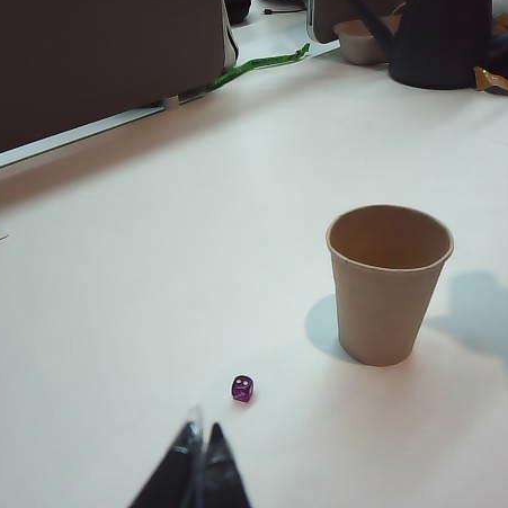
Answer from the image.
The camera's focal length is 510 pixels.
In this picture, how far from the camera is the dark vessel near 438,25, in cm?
It's about 73.3 centimeters away.
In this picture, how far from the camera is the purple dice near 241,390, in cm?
It's about 33.2 centimeters away.
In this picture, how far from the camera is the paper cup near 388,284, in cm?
It's about 29.7 centimeters away.
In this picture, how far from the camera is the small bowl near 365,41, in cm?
It's about 84.6 centimeters away.
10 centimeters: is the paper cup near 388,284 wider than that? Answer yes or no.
no
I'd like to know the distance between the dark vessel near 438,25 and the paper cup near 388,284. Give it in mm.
Looks like 579 millimeters.
